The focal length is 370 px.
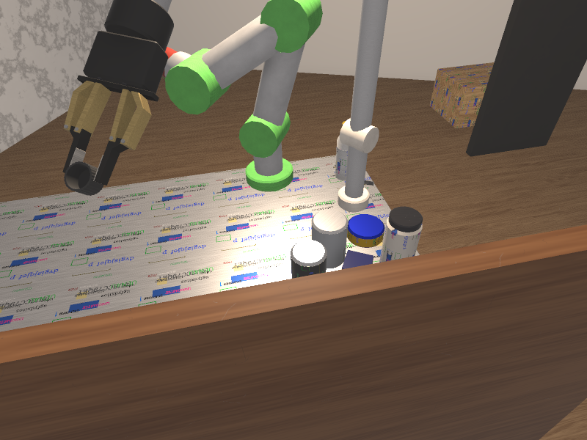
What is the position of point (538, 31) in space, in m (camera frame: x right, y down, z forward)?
(1.388, -1.072, 2.095)

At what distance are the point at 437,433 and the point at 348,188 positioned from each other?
579 millimetres

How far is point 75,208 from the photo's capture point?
3.209ft

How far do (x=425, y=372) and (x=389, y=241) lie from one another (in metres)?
0.42

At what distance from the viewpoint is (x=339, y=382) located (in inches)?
11.12

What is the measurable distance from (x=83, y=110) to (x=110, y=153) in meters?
0.07

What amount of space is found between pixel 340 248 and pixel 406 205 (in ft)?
5.22

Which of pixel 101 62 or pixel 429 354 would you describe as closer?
pixel 429 354

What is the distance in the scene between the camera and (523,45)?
2.13 metres

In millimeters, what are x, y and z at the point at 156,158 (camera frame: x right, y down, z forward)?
(-1010, -452, 2727)

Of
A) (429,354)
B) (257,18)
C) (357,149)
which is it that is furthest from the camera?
(357,149)

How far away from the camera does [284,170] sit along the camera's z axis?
1018 mm

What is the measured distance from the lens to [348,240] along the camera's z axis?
2.786 ft

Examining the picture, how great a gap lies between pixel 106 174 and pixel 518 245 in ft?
1.37

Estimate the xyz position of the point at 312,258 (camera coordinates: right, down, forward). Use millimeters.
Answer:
(33, 68, 652)

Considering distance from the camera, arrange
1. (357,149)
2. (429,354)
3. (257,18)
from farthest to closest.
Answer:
(357,149), (257,18), (429,354)

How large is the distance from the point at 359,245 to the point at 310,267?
220 mm

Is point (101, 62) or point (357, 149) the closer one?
point (101, 62)

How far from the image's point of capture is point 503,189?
2.31 m

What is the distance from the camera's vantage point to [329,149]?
2746mm

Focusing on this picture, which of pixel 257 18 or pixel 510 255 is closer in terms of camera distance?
pixel 510 255

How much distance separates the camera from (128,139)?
423mm

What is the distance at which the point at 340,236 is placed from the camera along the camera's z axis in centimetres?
73.2
